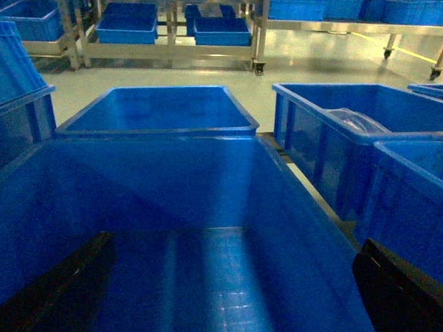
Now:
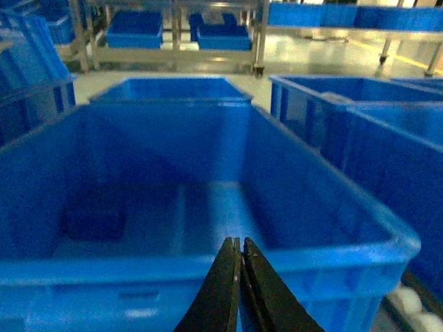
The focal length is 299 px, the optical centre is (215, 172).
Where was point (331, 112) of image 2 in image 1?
[352, 143]
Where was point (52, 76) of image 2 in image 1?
[22, 90]
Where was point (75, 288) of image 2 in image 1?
out of view
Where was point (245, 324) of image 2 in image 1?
out of view
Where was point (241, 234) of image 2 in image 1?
[245, 315]
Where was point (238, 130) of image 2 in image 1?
[240, 168]
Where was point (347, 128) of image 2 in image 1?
[374, 168]
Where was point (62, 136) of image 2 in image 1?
[11, 197]
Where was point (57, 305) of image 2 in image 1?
out of view
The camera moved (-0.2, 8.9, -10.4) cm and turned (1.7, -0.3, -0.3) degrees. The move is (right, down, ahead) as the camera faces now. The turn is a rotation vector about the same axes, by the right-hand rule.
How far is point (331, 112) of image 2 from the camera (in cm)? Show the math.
In image 1: (352, 143)
Lens distortion: small
Without the rotation = (352, 143) rotated by (-1.7, 0.3, 0.3) degrees = (354, 153)
Parallax in y = 153 - 112 = 41 px
Pixels from centre = 153 - 172 = -19 px
Depth = (focal length * move down - pixels from centre * move ahead) / parallax = (299 * 8.9 - (-19) * (-10.4)) / 41 = (2661.1 - 197.6) / 41 = 2463.5 / 41 = 60.1 cm
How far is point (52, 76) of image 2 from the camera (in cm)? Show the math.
In image 1: (22, 90)
Lens distortion: small
Without the rotation = (22, 90) rotated by (-1.7, 0.3, 0.3) degrees = (26, 99)
Parallax in x = 26 - 52 = -26 px
Pixels from centre = 26 - 215 = -189 px
Depth = (focal length * move right - pixels from centre * move ahead) / parallax = (299 * (-0.2) - (-189) * (-10.4)) / (-26) = (-59.8 - 1965.6) / (-26) = -2025.4 / (-26) = 77.9 cm
